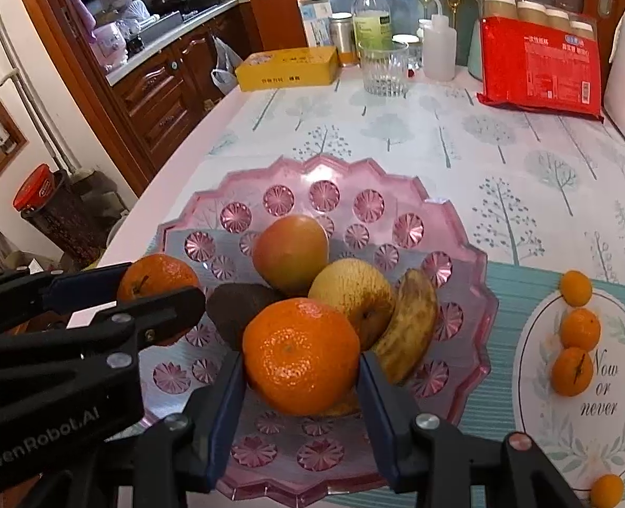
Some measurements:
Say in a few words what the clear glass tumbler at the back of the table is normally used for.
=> drinking beverages
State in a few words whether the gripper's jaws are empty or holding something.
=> holding something
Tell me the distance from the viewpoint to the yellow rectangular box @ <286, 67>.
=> 51.5 centimeters
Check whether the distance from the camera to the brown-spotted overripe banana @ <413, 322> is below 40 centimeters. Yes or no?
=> yes
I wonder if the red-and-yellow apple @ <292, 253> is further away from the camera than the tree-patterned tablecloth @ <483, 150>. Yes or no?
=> no
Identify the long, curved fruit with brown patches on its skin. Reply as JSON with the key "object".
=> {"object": "banana"}
